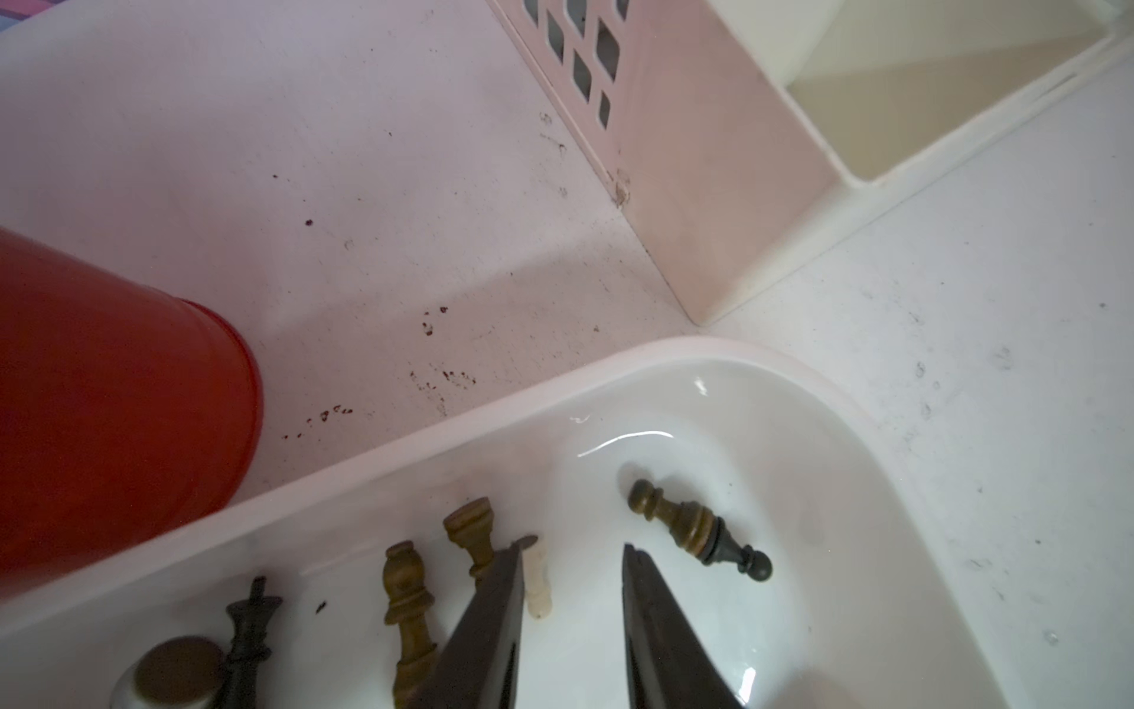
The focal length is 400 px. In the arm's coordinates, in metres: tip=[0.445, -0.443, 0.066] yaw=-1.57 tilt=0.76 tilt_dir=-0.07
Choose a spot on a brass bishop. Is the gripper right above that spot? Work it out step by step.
Brass bishop: pixel (406, 602)
Where the gripper would land: (560, 542)
Gap right in the picture ≈ -0.049 m
Gap up in the picture ≈ -0.014 m
Picture right, in the arm's axes = (cos(yaw), sin(yaw)) = (cos(-1.57), sin(-1.57)) = (0.001, -1.000)
Picture up, in the arm's axes = (-sin(yaw), cos(yaw)) = (1.000, 0.001)
Move = gap right · picture right + gap up · picture up = -0.049 · (0.001, -1.000) + (-0.014) · (1.000, 0.001) = (-0.014, 0.049) m
New position = tip + move = (0.445, -0.443) + (-0.014, 0.049) = (0.431, -0.394) m
Distance to move = √((-0.014)² + 0.049²) = 0.051 m
Lined up (within 0.02 m)? 0.051 ≥ 0.02, so no
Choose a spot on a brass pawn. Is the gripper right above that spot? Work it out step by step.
Brass pawn: pixel (693, 531)
Where the gripper would land: (560, 542)
Gap right in the picture ≈ 0.044 m
Gap up in the picture ≈ 0.005 m
Picture right, in the arm's axes = (cos(yaw), sin(yaw)) = (cos(-1.57), sin(-1.57)) = (0.001, -1.000)
Picture up, in the arm's axes = (-sin(yaw), cos(yaw)) = (1.000, 0.001)
Move = gap right · picture right + gap up · picture up = 0.044 · (0.001, -1.000) + 0.005 · (1.000, 0.001) = (0.005, -0.044) m
New position = tip + move = (0.445, -0.443) + (0.005, -0.044) = (0.450, -0.487) m
Distance to move = √(0.005² + (-0.044)²) = 0.044 m
Lined up (within 0.02 m)? 0.044 ≥ 0.02, so no
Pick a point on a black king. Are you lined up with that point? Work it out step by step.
Black king: pixel (248, 627)
Where the gripper would land: (560, 542)
Gap right in the picture ≈ -0.095 m
Gap up in the picture ≈ -0.020 m
Picture right, in the arm's axes = (cos(yaw), sin(yaw)) = (cos(-1.57), sin(-1.57)) = (0.001, -1.000)
Picture up, in the arm's axes = (-sin(yaw), cos(yaw)) = (1.000, 0.001)
Move = gap right · picture right + gap up · picture up = -0.095 · (0.001, -1.000) + (-0.020) · (1.000, 0.001) = (-0.020, 0.095) m
New position = tip + move = (0.445, -0.443) + (-0.020, 0.095) = (0.425, -0.348) m
Distance to move = √((-0.020)² + 0.095²) = 0.097 m
Lined up (within 0.02 m)? 0.097 ≥ 0.02, so no
